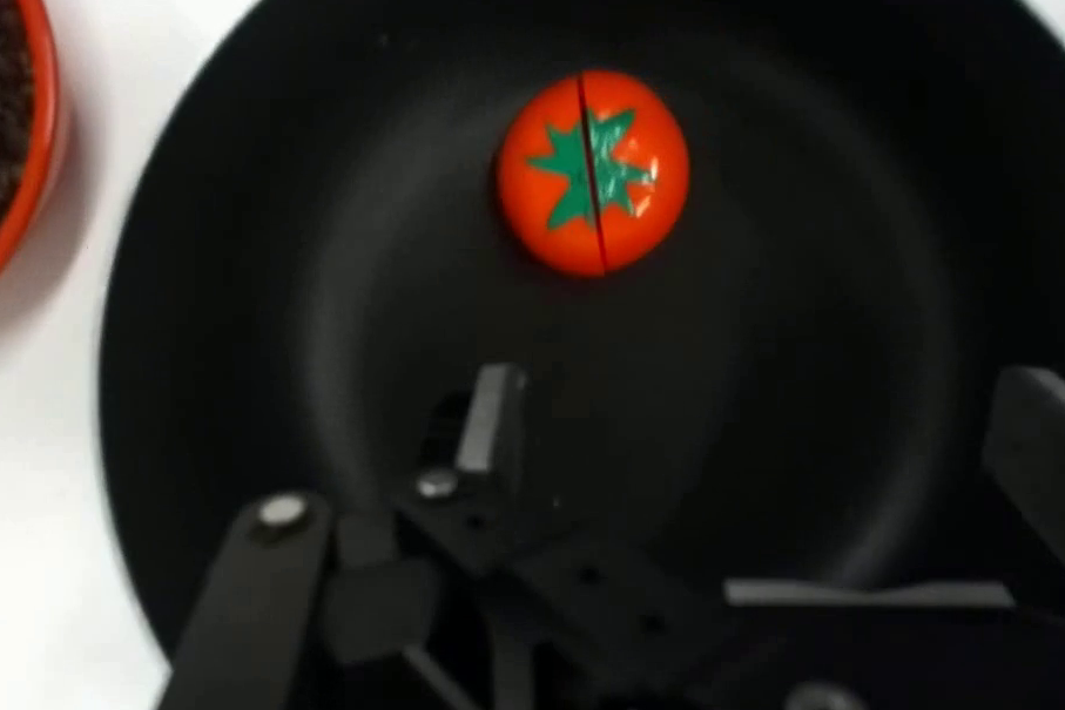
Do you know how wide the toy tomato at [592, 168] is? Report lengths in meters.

From the image, the width of the toy tomato at [592, 168] is estimated at 0.058 meters.

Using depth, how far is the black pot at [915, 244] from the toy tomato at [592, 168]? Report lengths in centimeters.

A straight line from the black pot at [915, 244] to the toy tomato at [592, 168] would be 10.7 centimeters long.

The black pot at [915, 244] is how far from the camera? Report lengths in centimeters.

The black pot at [915, 244] sits 27.3 centimeters from the camera.

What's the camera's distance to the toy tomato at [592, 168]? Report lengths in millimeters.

In this image, the depth of the toy tomato at [592, 168] is roughly 249 millimeters.

